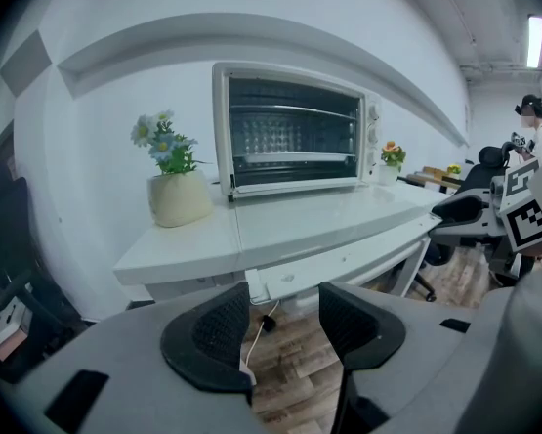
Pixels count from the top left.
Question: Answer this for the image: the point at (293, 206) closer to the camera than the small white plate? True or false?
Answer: Not found.

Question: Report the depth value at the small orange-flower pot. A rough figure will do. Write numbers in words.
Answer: Fourteen inches.

